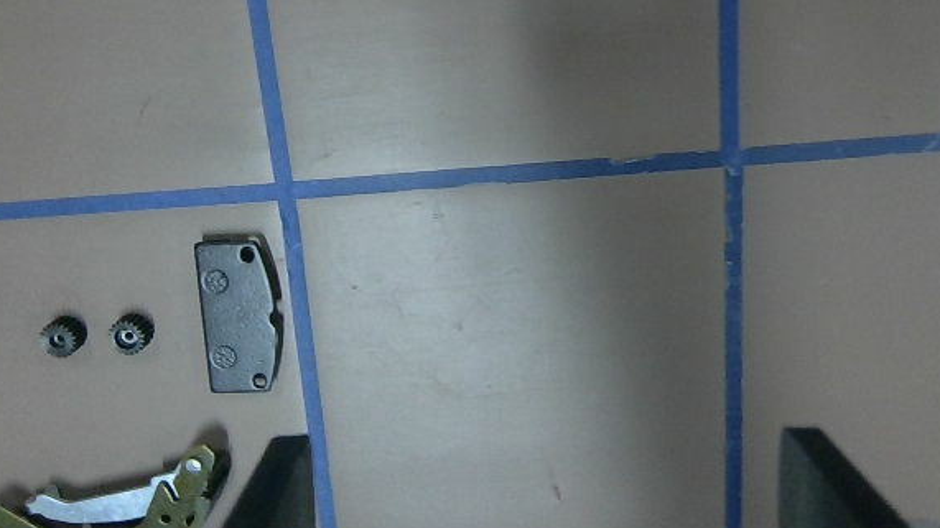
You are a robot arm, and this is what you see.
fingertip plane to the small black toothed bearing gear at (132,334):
10.5 inches
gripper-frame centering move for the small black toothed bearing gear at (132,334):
left by 8.4 inches; down by 2.5 inches
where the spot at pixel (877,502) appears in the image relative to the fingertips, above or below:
below
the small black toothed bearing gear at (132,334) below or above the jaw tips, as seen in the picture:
above
